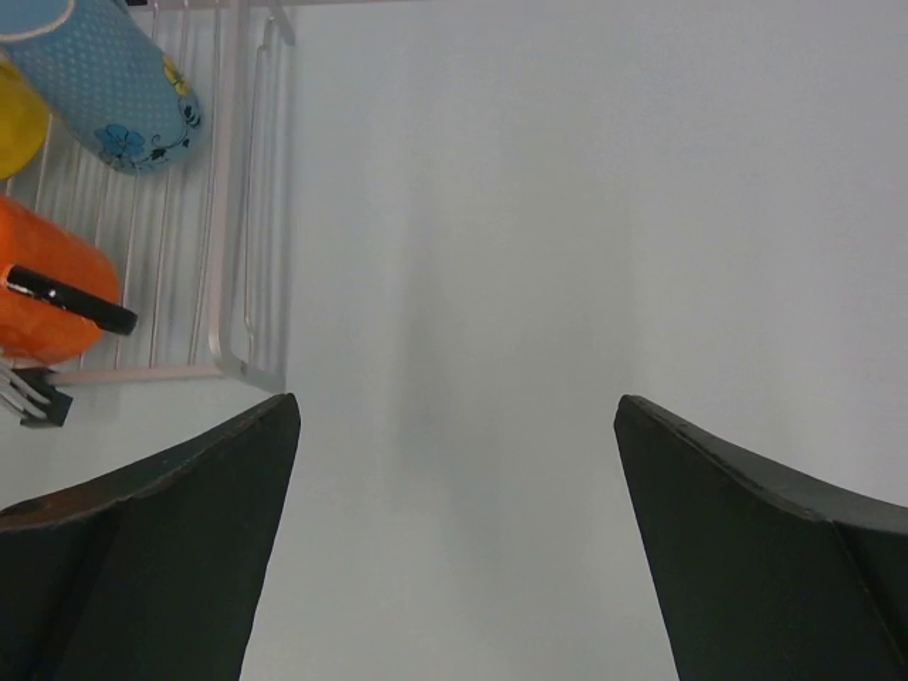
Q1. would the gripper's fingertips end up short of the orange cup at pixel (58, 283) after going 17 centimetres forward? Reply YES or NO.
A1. NO

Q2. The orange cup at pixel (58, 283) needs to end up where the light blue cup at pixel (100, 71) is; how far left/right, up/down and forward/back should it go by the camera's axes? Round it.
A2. 1 centimetre to the right, 12 centimetres up and 1 centimetre forward

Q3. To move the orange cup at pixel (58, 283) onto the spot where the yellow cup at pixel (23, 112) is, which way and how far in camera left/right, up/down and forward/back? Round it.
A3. 10 centimetres to the left, 13 centimetres up and 10 centimetres forward

